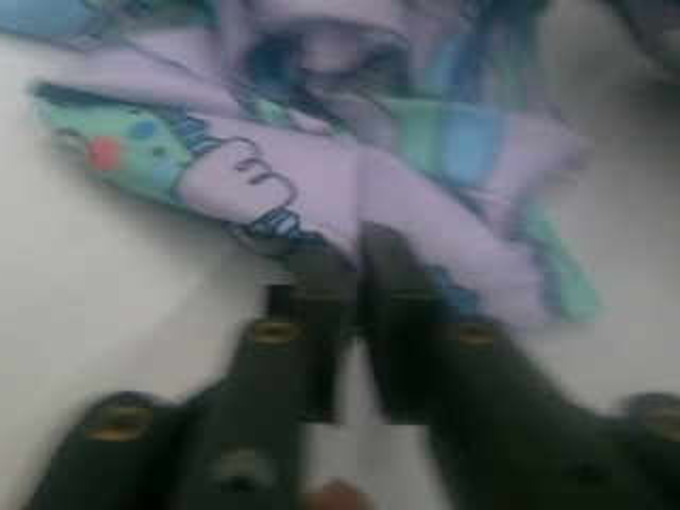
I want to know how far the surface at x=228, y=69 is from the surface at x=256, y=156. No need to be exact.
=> approximately 4 cm
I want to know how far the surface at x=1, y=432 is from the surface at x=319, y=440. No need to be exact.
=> approximately 6 cm
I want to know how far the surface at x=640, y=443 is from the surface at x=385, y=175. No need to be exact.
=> approximately 7 cm
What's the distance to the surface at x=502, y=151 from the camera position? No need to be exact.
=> approximately 13 cm
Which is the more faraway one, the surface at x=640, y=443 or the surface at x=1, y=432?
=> the surface at x=1, y=432
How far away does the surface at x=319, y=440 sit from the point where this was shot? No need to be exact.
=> approximately 10 cm
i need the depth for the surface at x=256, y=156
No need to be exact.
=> approximately 9 cm
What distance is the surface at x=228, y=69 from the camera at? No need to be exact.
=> approximately 11 cm
